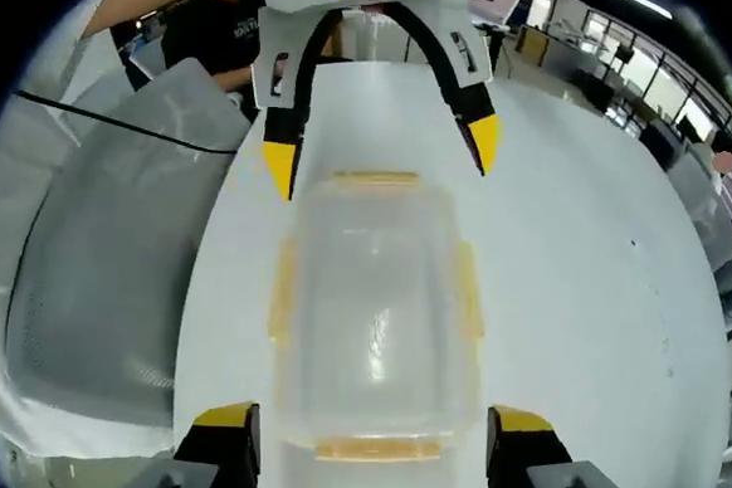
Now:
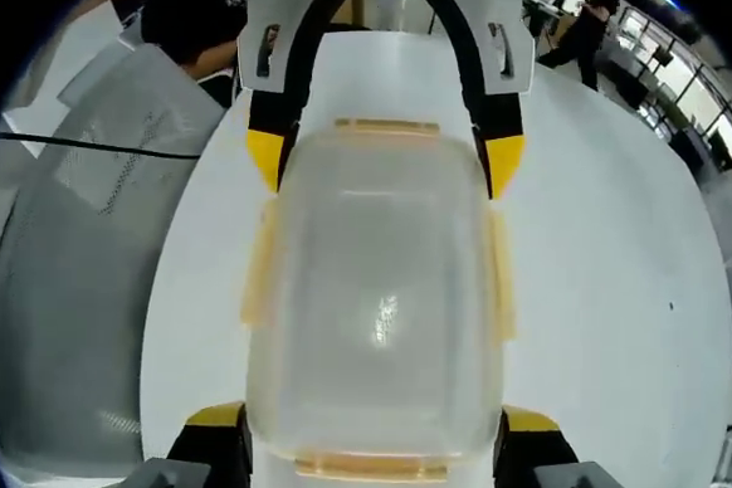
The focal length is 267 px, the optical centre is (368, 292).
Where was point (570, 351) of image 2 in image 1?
[545, 263]
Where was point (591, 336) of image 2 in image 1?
[561, 254]
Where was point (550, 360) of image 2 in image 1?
[530, 267]
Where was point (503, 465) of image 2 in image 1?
on the gripper
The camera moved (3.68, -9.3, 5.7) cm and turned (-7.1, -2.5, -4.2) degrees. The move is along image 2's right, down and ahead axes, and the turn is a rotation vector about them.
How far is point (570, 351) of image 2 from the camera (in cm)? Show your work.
Same point in image 1: (545, 263)
Lens distortion: too large to triangulate
Depth ≈ 16.7 cm
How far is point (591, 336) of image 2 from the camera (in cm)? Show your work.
Same point in image 1: (561, 254)
Lens distortion: too large to triangulate
Depth ≈ 16.9 cm
